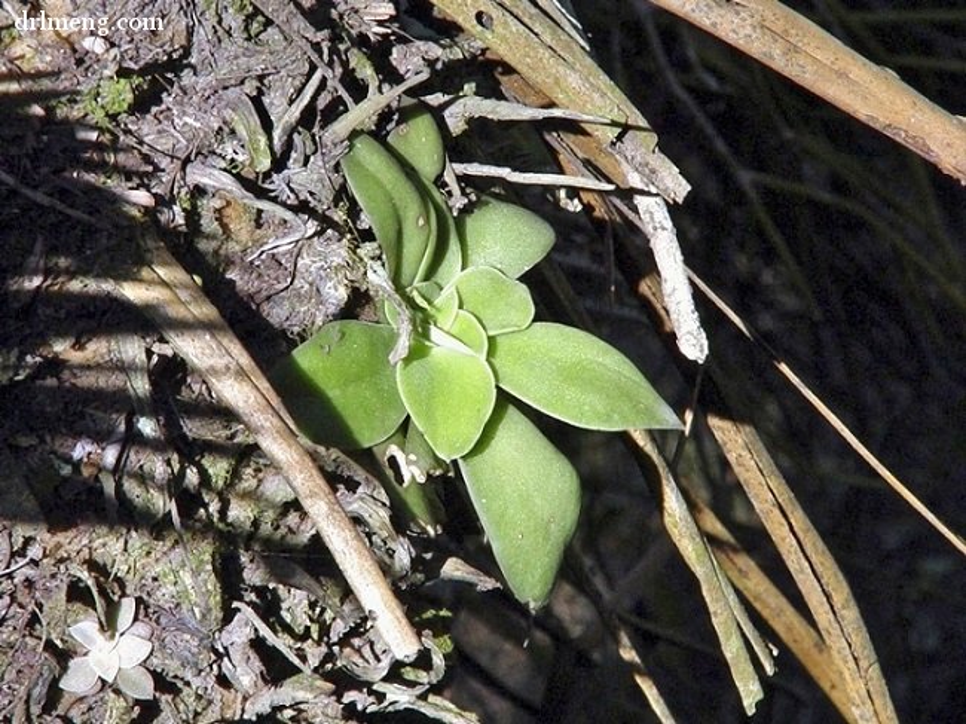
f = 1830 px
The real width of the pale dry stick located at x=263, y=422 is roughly one centimetre.
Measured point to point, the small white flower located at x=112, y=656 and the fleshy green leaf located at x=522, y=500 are eleven centimetres apart.
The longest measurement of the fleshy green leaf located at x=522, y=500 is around five centimetres.
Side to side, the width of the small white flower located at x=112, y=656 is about two centimetres.
